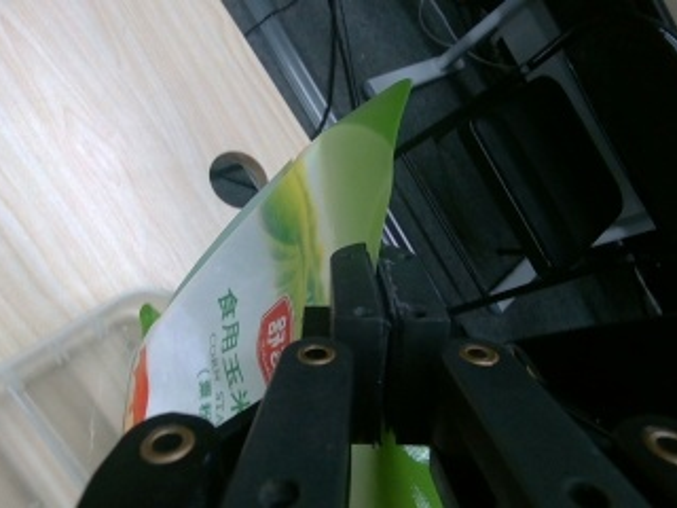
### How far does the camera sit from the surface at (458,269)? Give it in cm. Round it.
Roughly 141 centimeters.

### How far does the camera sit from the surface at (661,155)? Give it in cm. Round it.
Roughly 78 centimeters.

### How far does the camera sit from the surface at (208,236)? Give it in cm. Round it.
Roughly 34 centimeters.

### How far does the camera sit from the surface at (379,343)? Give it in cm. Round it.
Roughly 8 centimeters.

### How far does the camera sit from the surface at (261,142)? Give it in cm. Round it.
Roughly 39 centimeters.

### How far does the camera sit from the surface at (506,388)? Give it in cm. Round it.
Roughly 6 centimeters.

